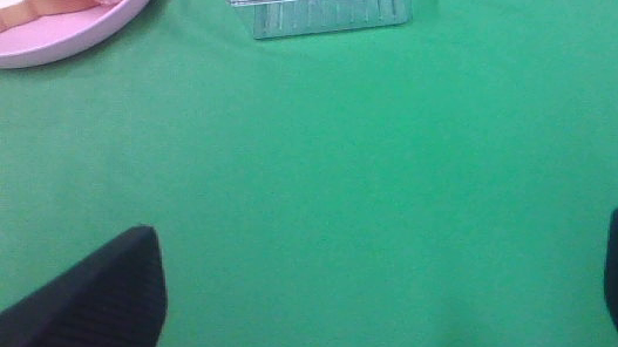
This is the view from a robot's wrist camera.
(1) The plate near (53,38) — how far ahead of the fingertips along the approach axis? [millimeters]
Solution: The plate near (53,38) is 339 millimeters ahead.
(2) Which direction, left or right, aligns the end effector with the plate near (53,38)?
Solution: Easy: left.
